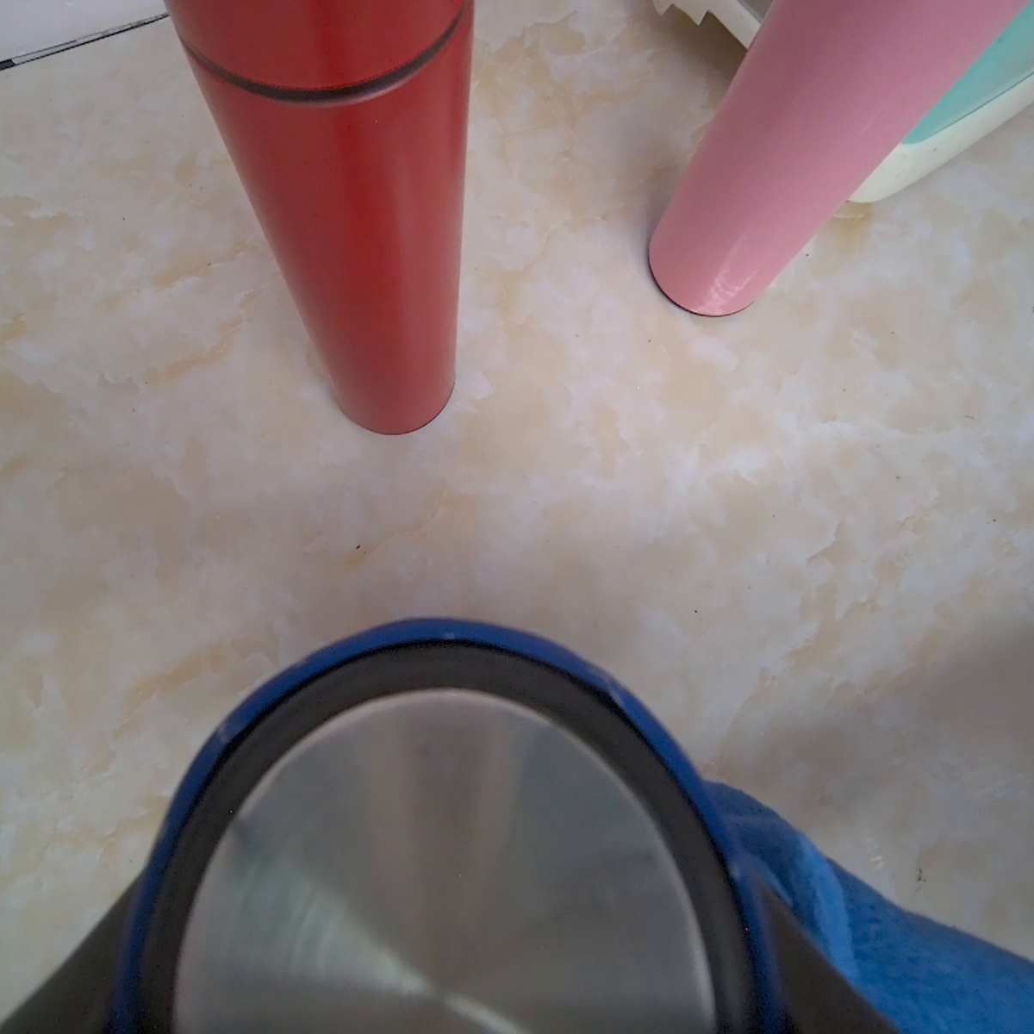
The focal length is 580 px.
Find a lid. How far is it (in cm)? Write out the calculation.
Pixel: (291, 45)
Opposite edges: (186, 45), (433, 45)
Apparent size = 433 - 186 = 247 px
Physical size ≈ 4.6 cm
Distance from the camera = focal length · physical size / apparent size = 580 · 4.6 / 247 = 10.8 cm
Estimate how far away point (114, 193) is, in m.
0.32
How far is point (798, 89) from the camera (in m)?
0.19
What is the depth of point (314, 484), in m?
0.29
